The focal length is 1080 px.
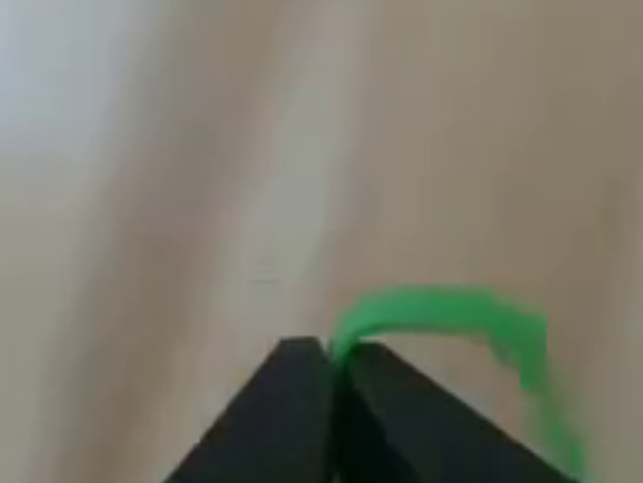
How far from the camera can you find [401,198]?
0.545 feet

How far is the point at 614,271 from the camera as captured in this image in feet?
0.50

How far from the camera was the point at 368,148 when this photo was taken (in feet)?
0.55

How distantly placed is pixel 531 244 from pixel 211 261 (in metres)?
0.05

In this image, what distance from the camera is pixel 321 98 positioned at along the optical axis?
17.2cm

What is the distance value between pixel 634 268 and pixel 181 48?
3.24 inches

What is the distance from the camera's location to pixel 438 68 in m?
0.17

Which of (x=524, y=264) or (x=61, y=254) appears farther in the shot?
(x=61, y=254)

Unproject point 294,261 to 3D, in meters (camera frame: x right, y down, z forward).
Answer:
(-0.005, 0.003, 0.172)

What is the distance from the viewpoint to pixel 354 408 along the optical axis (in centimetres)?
9.3

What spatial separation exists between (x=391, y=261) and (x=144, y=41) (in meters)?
0.06

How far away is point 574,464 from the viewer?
0.506ft

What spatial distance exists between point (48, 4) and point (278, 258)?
6.7cm

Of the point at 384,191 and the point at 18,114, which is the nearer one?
the point at 384,191

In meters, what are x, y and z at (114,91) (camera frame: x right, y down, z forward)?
(-0.037, -0.027, 0.188)

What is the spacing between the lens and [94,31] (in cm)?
19.1

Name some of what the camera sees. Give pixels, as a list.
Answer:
- small green band (471, 341)
